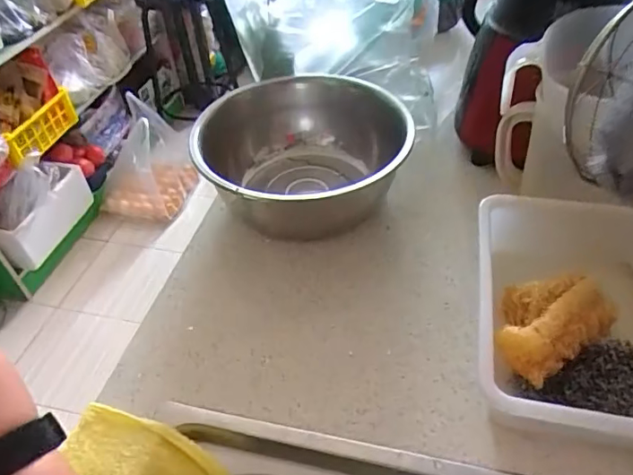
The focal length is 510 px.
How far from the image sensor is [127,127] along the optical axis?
1.78m

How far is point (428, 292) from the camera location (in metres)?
0.56

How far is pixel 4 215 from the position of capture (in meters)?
1.45

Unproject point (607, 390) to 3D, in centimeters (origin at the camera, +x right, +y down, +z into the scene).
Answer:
(25.1, 13.2, 43.7)

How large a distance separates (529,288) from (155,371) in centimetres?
38.1

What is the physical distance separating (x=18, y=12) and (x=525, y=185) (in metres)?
1.43

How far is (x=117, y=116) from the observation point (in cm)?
179.4

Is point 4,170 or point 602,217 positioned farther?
point 4,170

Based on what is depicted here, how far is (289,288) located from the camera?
57.8 centimetres

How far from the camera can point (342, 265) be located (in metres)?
0.59

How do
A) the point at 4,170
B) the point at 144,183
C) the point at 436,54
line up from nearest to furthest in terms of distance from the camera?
the point at 436,54
the point at 4,170
the point at 144,183

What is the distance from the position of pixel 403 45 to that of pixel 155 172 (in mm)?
1322

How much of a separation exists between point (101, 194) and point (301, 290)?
149.2cm

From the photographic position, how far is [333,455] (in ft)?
1.44

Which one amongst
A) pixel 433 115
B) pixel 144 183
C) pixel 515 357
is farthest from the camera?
pixel 144 183

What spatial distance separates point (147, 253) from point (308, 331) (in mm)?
1308

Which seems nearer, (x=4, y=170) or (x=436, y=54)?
(x=436, y=54)

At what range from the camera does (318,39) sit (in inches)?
31.62

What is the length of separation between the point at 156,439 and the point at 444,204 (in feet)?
1.49

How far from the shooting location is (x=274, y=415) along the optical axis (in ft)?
1.55

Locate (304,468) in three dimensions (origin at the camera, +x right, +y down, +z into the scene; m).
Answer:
(-0.011, 0.203, 0.444)

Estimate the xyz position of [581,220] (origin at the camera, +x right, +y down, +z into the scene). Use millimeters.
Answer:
(290, -19, 553)

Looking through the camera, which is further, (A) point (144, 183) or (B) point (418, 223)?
(A) point (144, 183)
